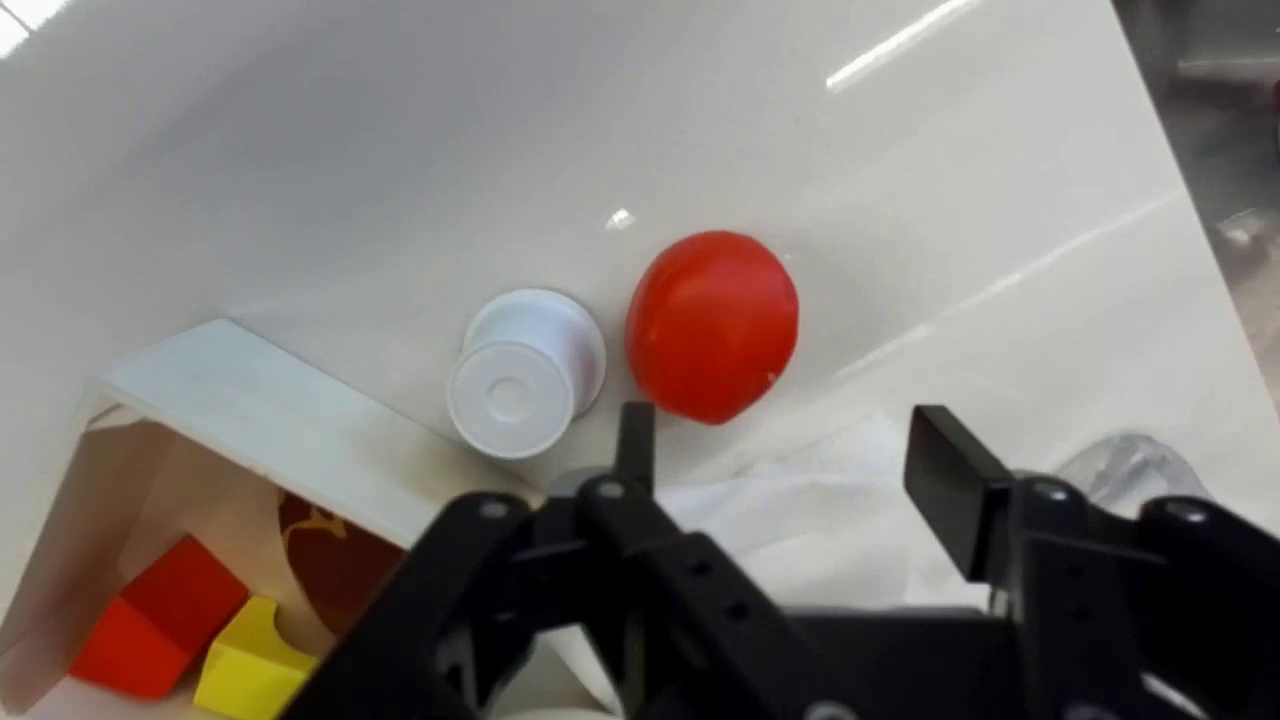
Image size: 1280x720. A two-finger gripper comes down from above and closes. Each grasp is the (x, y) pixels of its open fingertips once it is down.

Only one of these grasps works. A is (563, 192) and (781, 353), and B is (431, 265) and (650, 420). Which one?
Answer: B

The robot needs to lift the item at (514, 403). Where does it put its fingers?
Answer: [[444, 314], [619, 402]]

